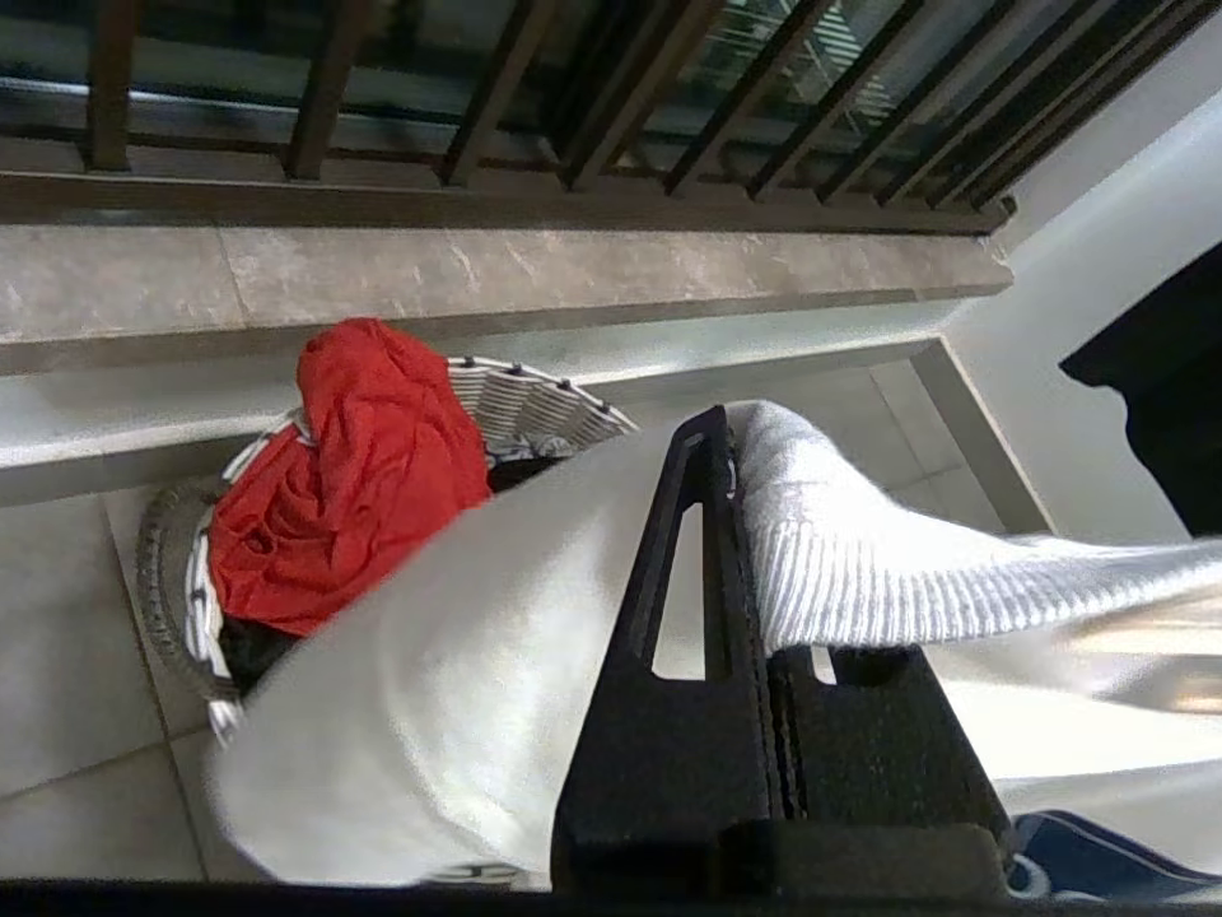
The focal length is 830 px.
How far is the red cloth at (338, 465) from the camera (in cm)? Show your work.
True size ≈ 19.2 cm
Endpoints: (210, 566), (448, 381)
Size in the image = √((448 - 210)² + (566 - 381)²) = 301 px
Distance from the camera = focal length × true size / size in the image = 830 × 19.2 / 301 = 52.9 cm
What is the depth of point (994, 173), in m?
1.229
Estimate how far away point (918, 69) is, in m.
0.900
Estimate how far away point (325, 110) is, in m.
0.593
